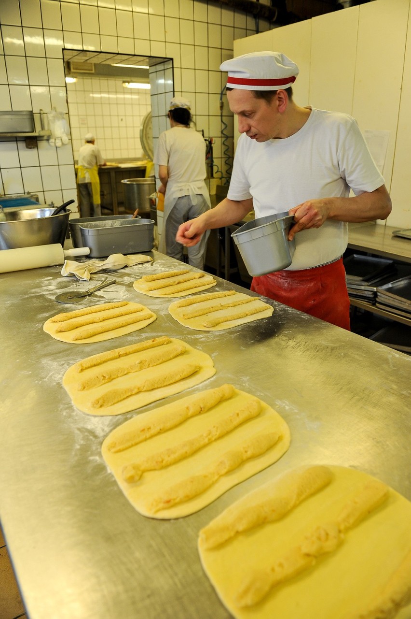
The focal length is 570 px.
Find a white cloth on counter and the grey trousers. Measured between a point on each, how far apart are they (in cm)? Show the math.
White cloth on counter: pixel (102, 266), depth ~ 241.0 cm
Grey trousers: pixel (179, 218), depth ~ 424.2 cm
Offset in the image plane ~ 54.3 cm
Depth offset = 424.2 - 241.0 = 183.2 cm
Distance = sqrt(offset in the image plane**2 + depth offset**2) = sqrt(54.3**2 + 183.2**2) = 191.1 cm
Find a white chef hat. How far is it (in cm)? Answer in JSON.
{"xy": [260, 71], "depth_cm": 188.7}
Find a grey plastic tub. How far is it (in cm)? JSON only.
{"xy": [118, 236], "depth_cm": 257.4}
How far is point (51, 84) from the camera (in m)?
3.827
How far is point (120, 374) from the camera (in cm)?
161.0
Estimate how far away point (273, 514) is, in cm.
120.5
